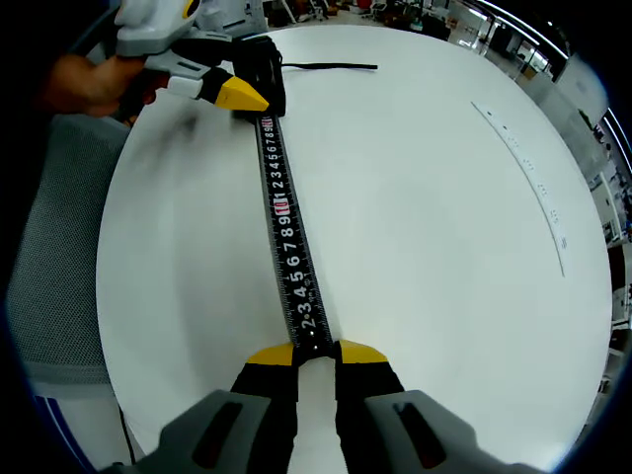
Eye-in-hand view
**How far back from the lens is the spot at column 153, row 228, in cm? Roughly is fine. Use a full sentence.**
Seen from the camera, the spot at column 153, row 228 lies at a depth of 15cm.

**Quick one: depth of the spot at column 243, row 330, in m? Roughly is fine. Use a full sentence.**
From where the picture was taken, the spot at column 243, row 330 is about 0.13m away.

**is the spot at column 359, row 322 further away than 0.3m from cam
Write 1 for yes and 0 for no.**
0

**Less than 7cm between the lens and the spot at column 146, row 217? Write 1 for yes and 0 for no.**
0

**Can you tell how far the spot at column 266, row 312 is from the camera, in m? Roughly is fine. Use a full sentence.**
From the viewpoint of this photo, the spot at column 266, row 312 is 0.13m away.

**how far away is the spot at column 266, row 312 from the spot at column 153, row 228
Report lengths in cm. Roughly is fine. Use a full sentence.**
In the real scene, the spot at column 153, row 228 and the spot at column 266, row 312 are separated by 14cm, point to point.

